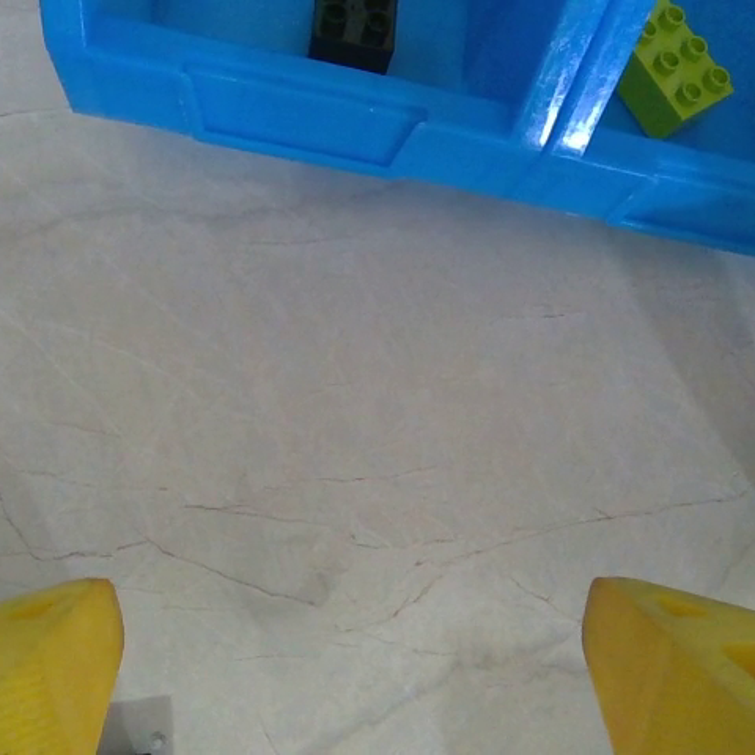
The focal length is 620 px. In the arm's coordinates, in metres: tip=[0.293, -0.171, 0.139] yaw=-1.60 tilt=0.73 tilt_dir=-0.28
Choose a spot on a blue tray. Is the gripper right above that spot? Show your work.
Blue tray: at (497, 103)
Going straight down, the gripper lands at: (273, 573)
Error right in the image ≈ 0.062 m
Error up in the image ≈ 0.142 m
Image right, in the arm's axes = (cos(yaw), sin(yaw)) = (cos(-1.60), sin(-1.60)) = (-0.029, -1.000)
Image up, in the arm's axes = (-sin(yaw), cos(yaw)) = (1.000, -0.029)
Move = error right * image right + error up * image up = 0.062 * (-0.029, -1.000) + 0.142 * (1.000, -0.029) = (0.140, -0.066) m
Target = tip + move = (0.293, -0.171) + (0.140, -0.066) = (0.433, -0.237) m
Distance to move = sqrt(0.140^2 + (-0.066)^2) = 0.155 m
Lined up (within 0.02 m)? 0.155 >= 0.02, so no
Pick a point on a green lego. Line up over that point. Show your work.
Green lego: at (672, 82)
Going straight down, the gripper lands at: (273, 573)
Error right in the image ≈ 0.158 m
Error up in the image ≈ 0.192 m
Image right, in the arm's axes = (cos(yaw), sin(yaw)) = (cos(-1.60), sin(-1.60)) = (-0.029, -1.000)
Image up, in the arm's axes = (-sin(yaw), cos(yaw)) = (1.000, -0.029)
Move = error right * image right + error up * image up = 0.158 * (-0.029, -1.000) + 0.192 * (1.000, -0.029) = (0.187, -0.164) m
Target = tip + move = (0.293, -0.171) + (0.187, -0.164) = (0.480, -0.335) m
Distance to move = sqrt(0.187^2 + (-0.164)^2) = 0.249 m
Lined up already (within 0.02 m)? 0.249 >= 0.02, so no
